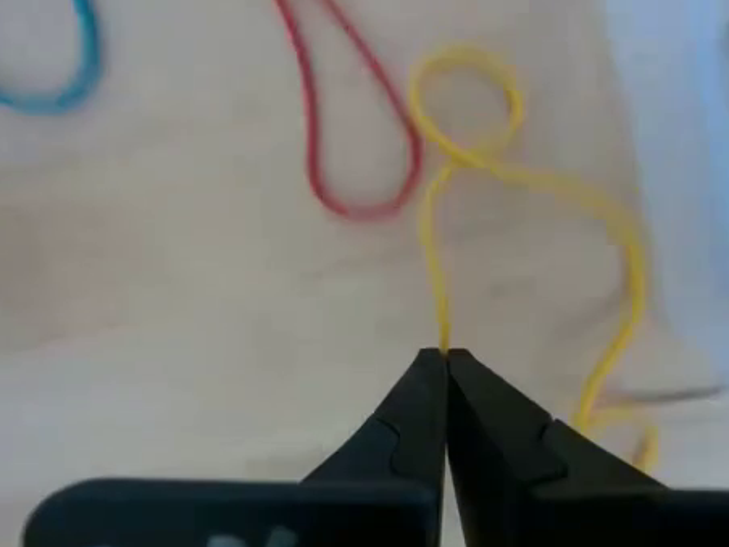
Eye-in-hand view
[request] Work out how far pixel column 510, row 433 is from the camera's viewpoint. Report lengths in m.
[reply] 0.069
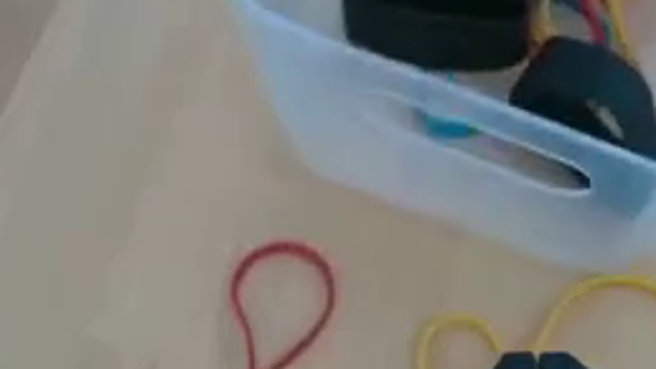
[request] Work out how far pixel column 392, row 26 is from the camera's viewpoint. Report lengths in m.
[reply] 0.254
